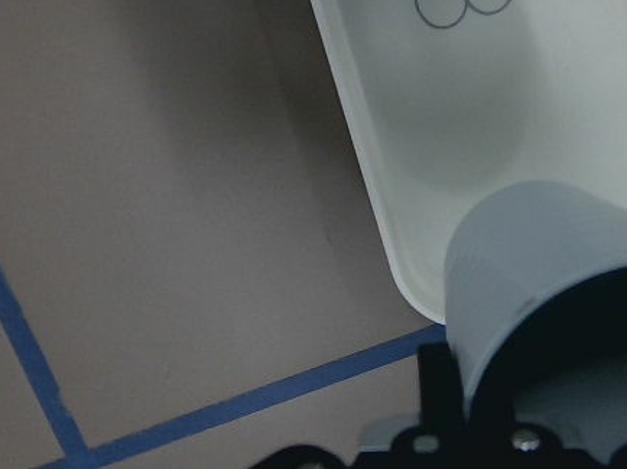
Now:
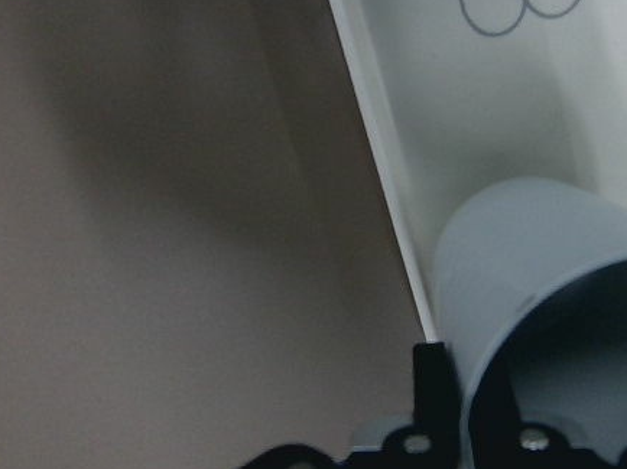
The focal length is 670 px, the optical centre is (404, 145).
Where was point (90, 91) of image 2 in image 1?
[134, 73]
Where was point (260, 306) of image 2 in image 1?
[262, 240]
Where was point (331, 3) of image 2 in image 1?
[314, 5]
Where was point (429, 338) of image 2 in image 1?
[395, 268]
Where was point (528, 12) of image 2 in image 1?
[469, 9]
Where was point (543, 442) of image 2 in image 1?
on the gripper
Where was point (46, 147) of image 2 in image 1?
[103, 115]
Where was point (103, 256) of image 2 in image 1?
[143, 198]
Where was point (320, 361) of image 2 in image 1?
[309, 285]
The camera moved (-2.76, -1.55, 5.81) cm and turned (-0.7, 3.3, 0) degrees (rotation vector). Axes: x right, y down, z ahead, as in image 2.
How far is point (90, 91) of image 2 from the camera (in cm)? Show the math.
In image 1: (134, 73)
Lens distortion: small
Without the rotation = (134, 73) rotated by (0.7, -3.3, 0) degrees = (88, 63)
Shift in y = 63 - 91 = -28 px
Pixels from centre = 63 - 145 = -82 px
Depth = (focal length * move down - pixels from centre * move ahead) / shift = (670 * (-1.55) - (-82) * 5.81) / (-28) = (-1038.5 - (-476.42)) / (-28) = -562.08 / (-28) = 20.1 cm
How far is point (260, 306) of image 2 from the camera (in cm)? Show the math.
In image 1: (262, 240)
Lens distortion: small
Without the rotation = (262, 240) rotated by (0.7, -3.3, 0) degrees = (221, 233)
Shift in y = 233 - 306 = -73 px
Pixels from centre = 233 - 145 = 88 px
Depth = (focal length * move down - pixels from centre * move ahead) / shift = (670 * (-1.55) - 88 * 5.81) / (-73) = (-1038.5 - 511.28) / (-73) = -1549.78 / (-73) = 21.2 cm
